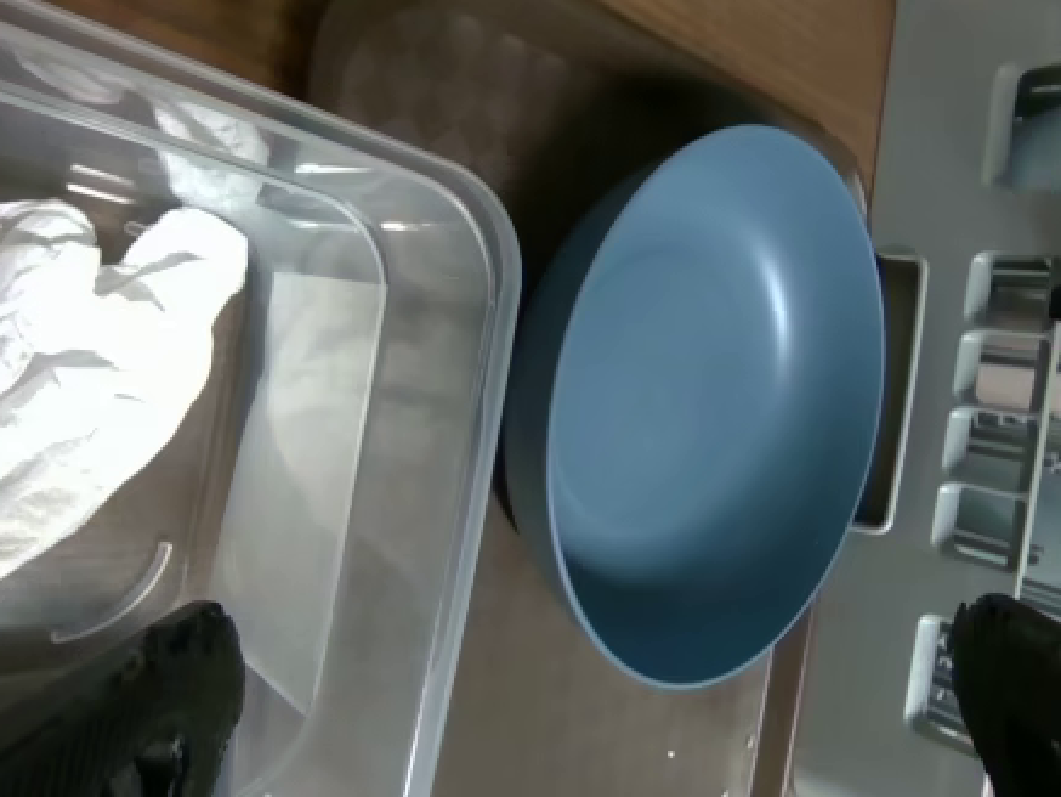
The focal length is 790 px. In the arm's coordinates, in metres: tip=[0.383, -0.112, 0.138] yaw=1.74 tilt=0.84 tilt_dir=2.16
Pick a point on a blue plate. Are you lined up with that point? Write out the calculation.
Blue plate: pixel (695, 409)
Going straight down, the gripper lands at: (178, 437)
Error right in the picture ≈ 0.205 m
Error up in the picture ≈ -0.022 m, ignoring height (the point only appears above the landing spot because of the viewpoint)
Picture right, in the arm's axes = (cos(yaw), sin(yaw)) = (cos(1.74), sin(1.74)) = (-0.168, 0.986)
Picture up, in the arm's axes = (-sin(yaw), cos(yaw)) = (-0.986, -0.168)
Move = error right × picture right + error up × picture up = 0.205 × (-0.168, 0.986) + (-0.022) × (-0.986, -0.168) = (-0.013, 0.206) m
New position = tip + move = (0.383, -0.112) + (-0.013, 0.206) = (0.370, 0.094) m
Distance to move = √((-0.013)² + 0.206²) = 0.206 m
Lined up (within 0.02 m)? 0.206 ≥ 0.02, so no
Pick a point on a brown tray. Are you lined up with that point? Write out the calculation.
Brown tray: pixel (474, 59)
Going straight down, the gripper lands at: (178, 437)
Error right in the picture ≈ 0.093 m
Error up in the picture ≈ 0.104 m
Picture right, in the arm's axes = (cos(yaw), sin(yaw)) = (cos(1.74), sin(1.74)) = (-0.168, 0.986)
Picture up, in the arm's axes = (-sin(yaw), cos(yaw)) = (-0.986, -0.168)
Move = error right × picture right + error up × picture up = 0.093 × (-0.168, 0.986) + 0.104 × (-0.986, -0.168) = (-0.118, 0.074) m
New position = tip + move = (0.383, -0.112) + (-0.118, 0.074) = (0.265, -0.038) m
Distance to move = √((-0.118)² + 0.074²) = 0.139 m
Lined up (within 0.02 m)? 0.139 ≥ 0.02, so no
